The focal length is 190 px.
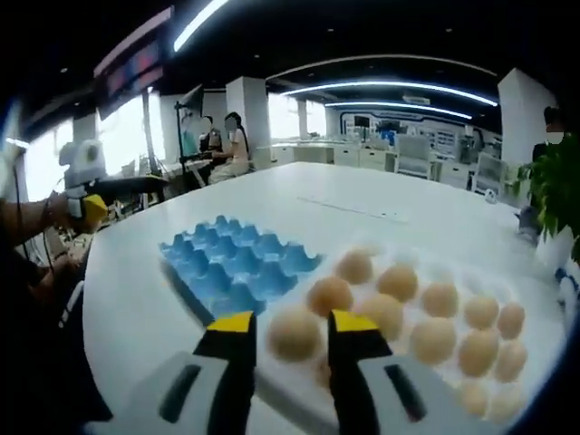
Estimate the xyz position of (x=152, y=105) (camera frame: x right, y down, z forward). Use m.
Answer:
(-3.128, -2.649, 2.738)

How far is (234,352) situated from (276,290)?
13.0 cm

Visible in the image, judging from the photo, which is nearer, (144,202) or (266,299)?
(266,299)

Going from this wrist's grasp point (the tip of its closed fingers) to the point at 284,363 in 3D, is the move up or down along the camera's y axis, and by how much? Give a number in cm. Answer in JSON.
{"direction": "down", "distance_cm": 4.7}

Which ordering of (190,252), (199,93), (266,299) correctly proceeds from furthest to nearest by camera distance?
(199,93), (190,252), (266,299)

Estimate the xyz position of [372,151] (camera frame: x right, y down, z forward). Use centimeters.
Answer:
(106.1, -96.9, 226.1)

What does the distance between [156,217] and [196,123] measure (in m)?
1.48

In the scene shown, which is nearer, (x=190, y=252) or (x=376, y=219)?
(x=190, y=252)

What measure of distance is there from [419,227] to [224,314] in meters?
0.39

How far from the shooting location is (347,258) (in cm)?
19.6

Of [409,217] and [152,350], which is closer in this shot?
[152,350]

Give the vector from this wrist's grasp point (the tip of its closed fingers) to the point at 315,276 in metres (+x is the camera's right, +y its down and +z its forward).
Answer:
(0.013, 0.000, 0.065)

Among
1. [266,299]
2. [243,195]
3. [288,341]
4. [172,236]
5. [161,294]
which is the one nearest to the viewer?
[288,341]

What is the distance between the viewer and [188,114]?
57.87 inches

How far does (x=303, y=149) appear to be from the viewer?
3135mm

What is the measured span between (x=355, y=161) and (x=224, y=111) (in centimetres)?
378.0

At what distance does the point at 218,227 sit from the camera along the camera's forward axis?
0.35 meters

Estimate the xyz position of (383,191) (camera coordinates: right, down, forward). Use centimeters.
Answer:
(29.6, -10.6, 56.4)

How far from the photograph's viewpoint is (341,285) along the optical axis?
0.511ft

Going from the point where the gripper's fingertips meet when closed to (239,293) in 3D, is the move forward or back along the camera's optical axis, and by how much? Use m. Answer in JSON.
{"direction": "forward", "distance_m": 0.053}

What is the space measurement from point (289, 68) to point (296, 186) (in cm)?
433.7

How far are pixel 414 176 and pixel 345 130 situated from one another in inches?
193.96

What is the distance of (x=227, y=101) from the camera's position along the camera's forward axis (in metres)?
3.69

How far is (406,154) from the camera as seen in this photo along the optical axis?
196.4cm

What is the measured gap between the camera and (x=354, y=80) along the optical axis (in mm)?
3632

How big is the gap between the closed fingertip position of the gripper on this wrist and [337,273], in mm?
77

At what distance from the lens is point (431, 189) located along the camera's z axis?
0.59 metres
